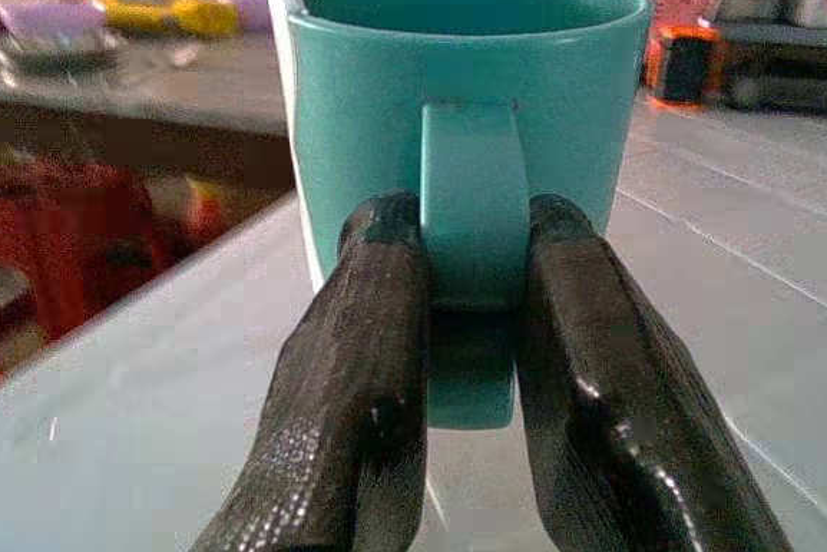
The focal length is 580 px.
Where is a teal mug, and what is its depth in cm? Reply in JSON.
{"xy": [470, 88], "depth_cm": 9.6}
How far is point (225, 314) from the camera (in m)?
0.25
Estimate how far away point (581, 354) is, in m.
0.06
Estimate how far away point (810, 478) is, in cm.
18.1
